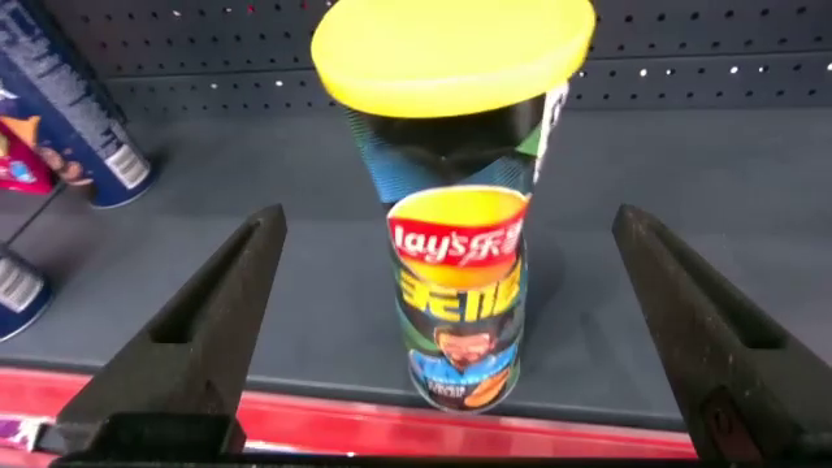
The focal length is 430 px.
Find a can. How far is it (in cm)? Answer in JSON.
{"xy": [56, 105], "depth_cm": 31.5}
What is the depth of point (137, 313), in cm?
29.7
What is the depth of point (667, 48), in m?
0.361
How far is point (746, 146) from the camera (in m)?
0.364
